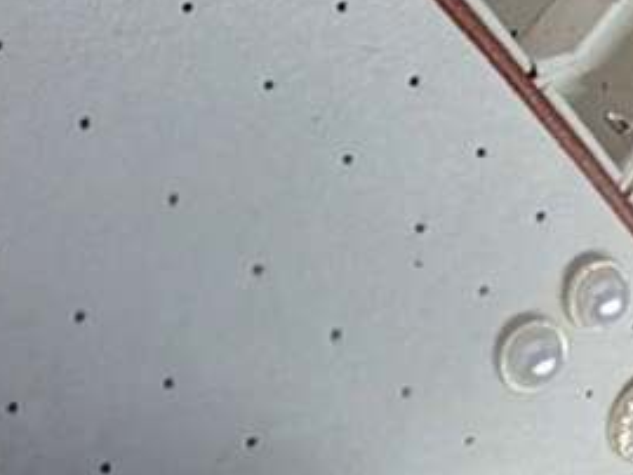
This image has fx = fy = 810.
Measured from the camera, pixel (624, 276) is 12.0 centimetres away.
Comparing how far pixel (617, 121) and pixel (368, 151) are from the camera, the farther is pixel (617, 121).
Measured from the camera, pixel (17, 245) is 9.3 centimetres away.
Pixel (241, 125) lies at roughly 10.1 centimetres from the camera.
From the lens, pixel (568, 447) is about 12.5 centimetres away.
